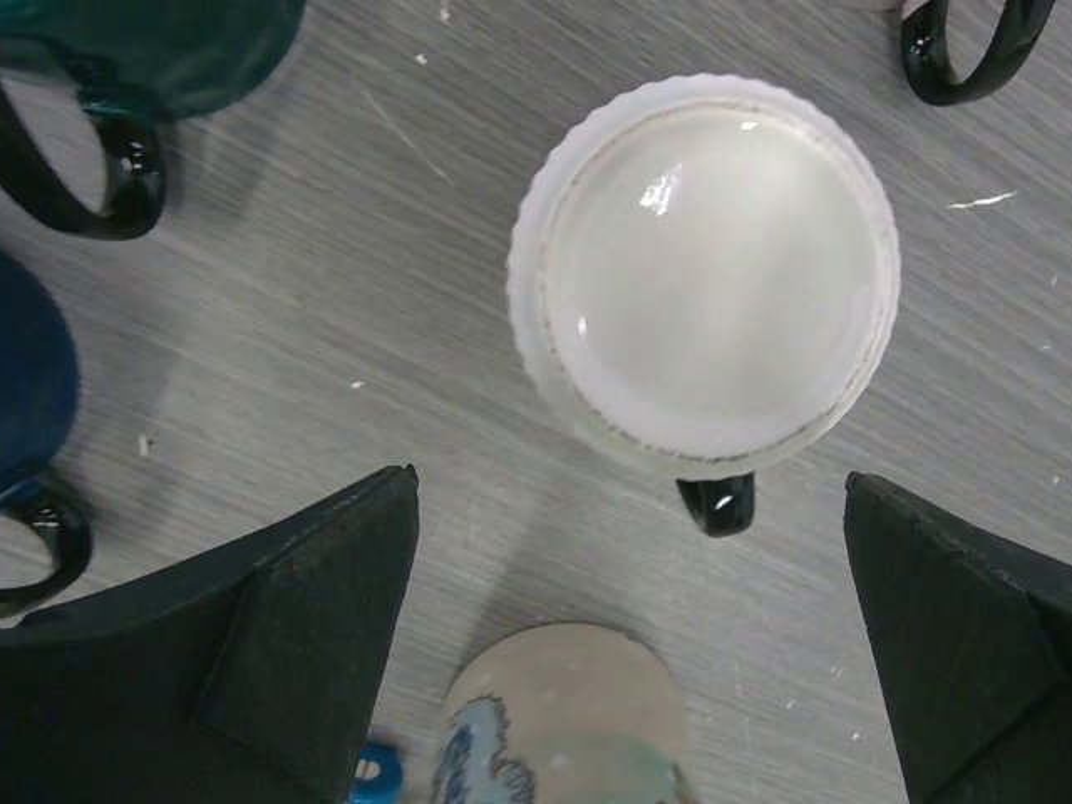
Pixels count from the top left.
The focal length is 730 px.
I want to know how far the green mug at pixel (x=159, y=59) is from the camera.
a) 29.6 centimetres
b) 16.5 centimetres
b
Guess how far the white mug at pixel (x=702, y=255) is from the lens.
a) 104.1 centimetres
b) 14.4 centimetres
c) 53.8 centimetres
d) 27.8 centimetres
b
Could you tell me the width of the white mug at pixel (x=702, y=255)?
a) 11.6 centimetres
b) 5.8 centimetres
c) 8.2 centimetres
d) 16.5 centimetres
c
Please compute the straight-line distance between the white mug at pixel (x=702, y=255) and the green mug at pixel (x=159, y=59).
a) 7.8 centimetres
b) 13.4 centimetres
b
